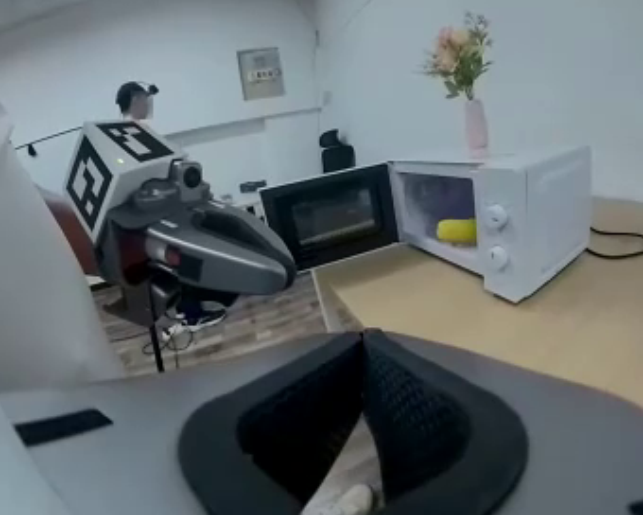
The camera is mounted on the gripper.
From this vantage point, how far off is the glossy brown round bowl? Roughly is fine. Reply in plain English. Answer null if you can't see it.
null
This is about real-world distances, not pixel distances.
Please determine how far apart pixel (600, 381) and pixel (371, 137) are. Roughly is fine. Reply in plain English.
It's about 228 cm.
Is the distance from the camera to pixel (186, 231) greater than the distance to pixel (301, 320)? True or false?
False.
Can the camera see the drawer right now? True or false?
False.
At which pixel can you see the corn, and how far away, in cm? Answer null if you can't see it.
(458, 231), 59 cm
